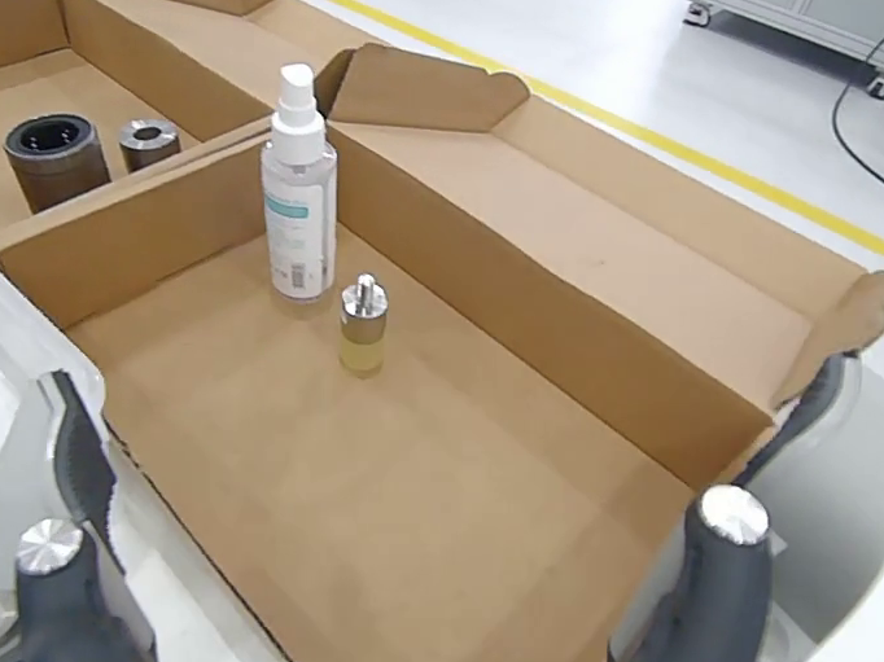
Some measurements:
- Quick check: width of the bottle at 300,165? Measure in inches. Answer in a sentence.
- Measured across, the bottle at 300,165 comes to 1.6 in.
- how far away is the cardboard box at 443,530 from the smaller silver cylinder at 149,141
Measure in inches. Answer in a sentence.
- Going straight from the smaller silver cylinder at 149,141 to the cardboard box at 443,530 covers 12.2 in.
